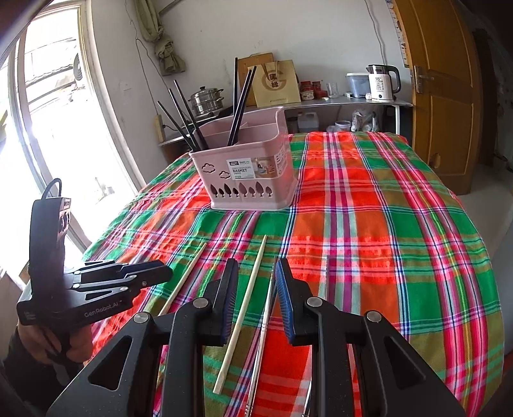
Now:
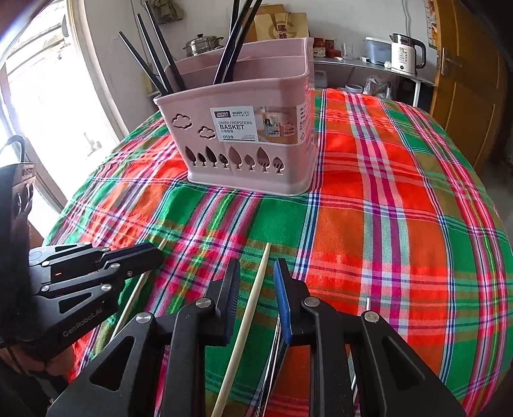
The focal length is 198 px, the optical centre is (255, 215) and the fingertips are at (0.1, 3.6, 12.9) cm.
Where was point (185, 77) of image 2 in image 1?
[206, 138]
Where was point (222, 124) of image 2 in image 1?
[234, 169]
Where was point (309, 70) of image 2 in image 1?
[280, 132]
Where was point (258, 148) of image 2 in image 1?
[256, 182]
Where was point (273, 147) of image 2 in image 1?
[264, 180]
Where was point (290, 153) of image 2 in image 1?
[274, 183]
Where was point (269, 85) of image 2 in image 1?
[258, 145]
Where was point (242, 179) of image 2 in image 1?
[247, 203]
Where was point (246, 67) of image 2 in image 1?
[245, 132]
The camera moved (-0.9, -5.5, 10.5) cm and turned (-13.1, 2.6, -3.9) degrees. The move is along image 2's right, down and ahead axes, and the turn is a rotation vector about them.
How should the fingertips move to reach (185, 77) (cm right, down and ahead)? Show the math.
In image 1: (206, 138)
Lens distortion: too large to triangulate
Estimated depth ≈ 16.7 cm
Right of the camera ≈ -7.6 cm
Down from the camera ≈ -15.0 cm
Offset = (right, down, depth) - fingertips = (-7.6, -15.0, 16.7) - (0.1, 3.6, 12.9) = (-7.7, -18.6, 3.8) cm
Would closing now pinch that exact spot? no
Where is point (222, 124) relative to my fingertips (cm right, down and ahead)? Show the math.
In image 1: (234, 169)
Lens distortion: small
Without the rotation = (234, 169) rotated by (13.1, -2.6, 3.9) degrees = (228, 115)
Parallax in y = 115 - 124 = -9 px, too small to triangulate
Estimated depth ≈ 15.2 cm
Right of the camera ≈ -2.7 cm
Down from the camera ≈ -7.6 cm
Offset = (right, down, depth) - fingertips = (-2.7, -7.6, 15.2) - (0.1, 3.6, 12.9) = (-2.8, -11.2, 2.3) cm
Would closing now pinch that exact spot? no
